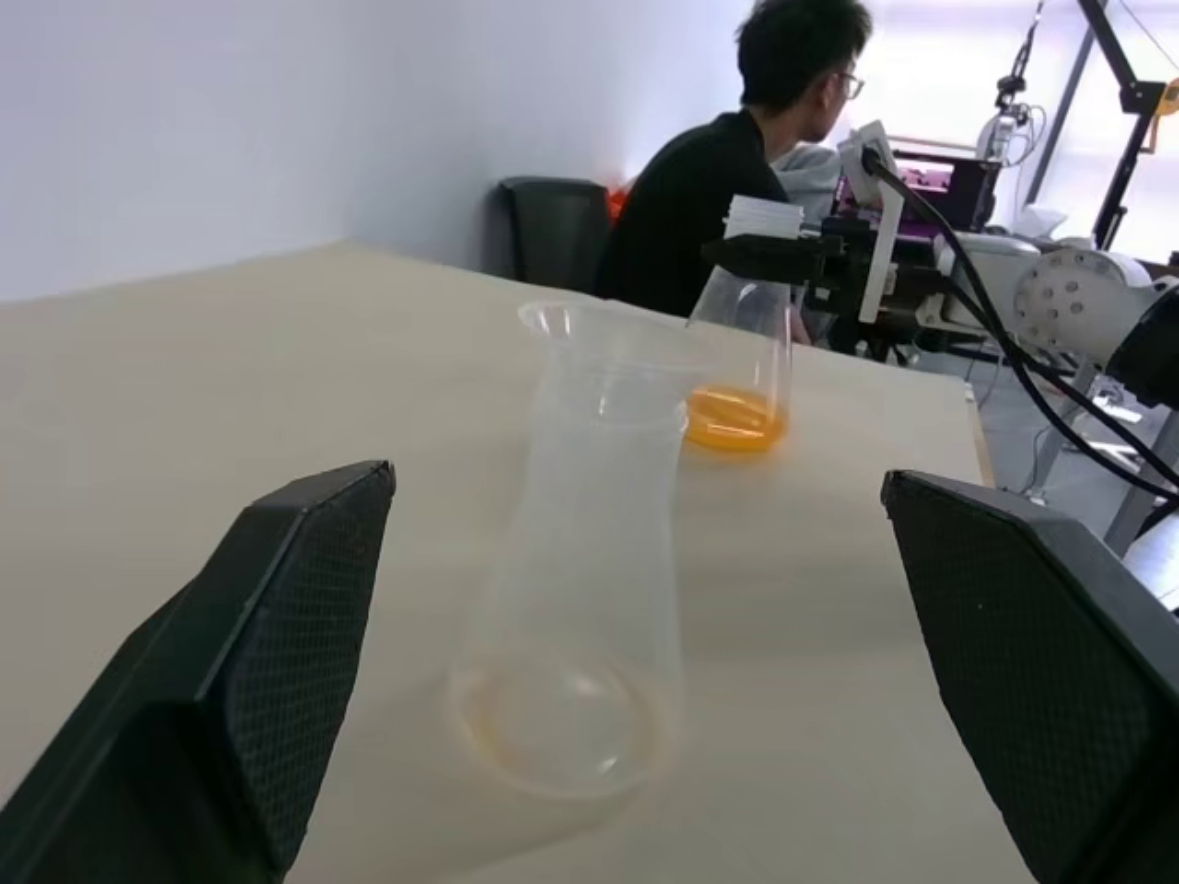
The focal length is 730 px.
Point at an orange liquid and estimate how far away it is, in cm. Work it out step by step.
Position in the image: (730, 418)
Edge pixels: (735, 452), (739, 389)
Apparent span = √((739 − 735)² + (452 − 389)²) = 63 px
Physical span ≈ 4.0 cm
Depth = focal length × physical span ÷ apparent span = 730 × 4.0 ÷ 63 = 46.3 cm
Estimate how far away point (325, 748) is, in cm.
7.6
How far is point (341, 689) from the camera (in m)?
0.081
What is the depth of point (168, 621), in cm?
6.1
